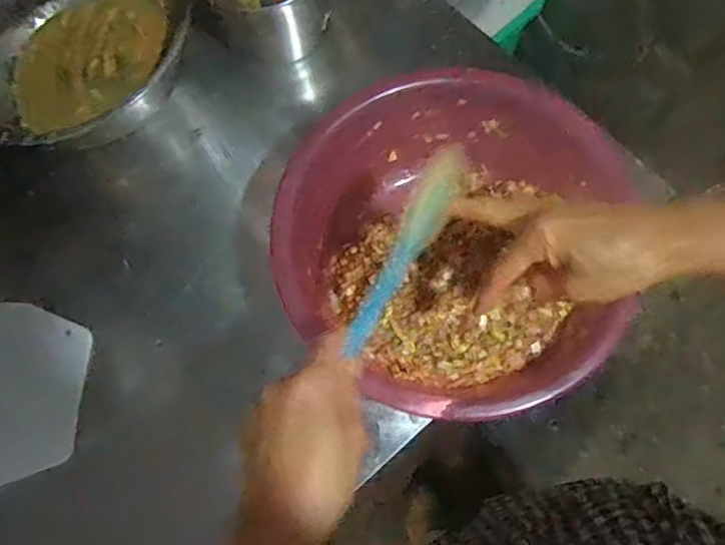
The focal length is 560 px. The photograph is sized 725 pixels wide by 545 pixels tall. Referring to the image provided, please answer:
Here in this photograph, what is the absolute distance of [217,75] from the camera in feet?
2.308

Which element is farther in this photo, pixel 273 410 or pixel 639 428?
pixel 639 428

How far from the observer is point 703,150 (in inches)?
44.25

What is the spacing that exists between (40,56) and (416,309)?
57.2 cm

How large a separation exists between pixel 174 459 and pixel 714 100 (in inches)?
43.38

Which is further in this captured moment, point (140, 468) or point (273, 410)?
point (140, 468)

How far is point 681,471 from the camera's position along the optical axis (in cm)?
126.7

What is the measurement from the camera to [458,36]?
725 millimetres

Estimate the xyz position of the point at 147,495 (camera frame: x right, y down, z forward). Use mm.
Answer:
(-228, 237, 596)

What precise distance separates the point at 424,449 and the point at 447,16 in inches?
37.40

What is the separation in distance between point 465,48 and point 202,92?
0.341m

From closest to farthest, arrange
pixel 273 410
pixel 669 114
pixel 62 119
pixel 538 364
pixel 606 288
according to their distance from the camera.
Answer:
pixel 273 410
pixel 606 288
pixel 538 364
pixel 62 119
pixel 669 114

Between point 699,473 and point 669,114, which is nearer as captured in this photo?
point 669,114

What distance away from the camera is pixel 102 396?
0.605 m

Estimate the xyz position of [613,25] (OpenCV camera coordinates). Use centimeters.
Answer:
(47.4, -46.7, 105.9)

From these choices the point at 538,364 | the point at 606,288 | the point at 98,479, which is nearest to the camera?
the point at 606,288

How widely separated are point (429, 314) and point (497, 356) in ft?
0.234

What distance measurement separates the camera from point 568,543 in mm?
392

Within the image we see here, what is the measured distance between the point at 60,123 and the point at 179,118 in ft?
0.455

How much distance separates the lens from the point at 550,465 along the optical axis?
130.0 centimetres

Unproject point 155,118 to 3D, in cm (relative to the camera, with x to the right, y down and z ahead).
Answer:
(-24.9, -18.5, 67.5)

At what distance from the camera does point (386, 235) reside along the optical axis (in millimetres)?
561

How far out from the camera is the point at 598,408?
4.287ft
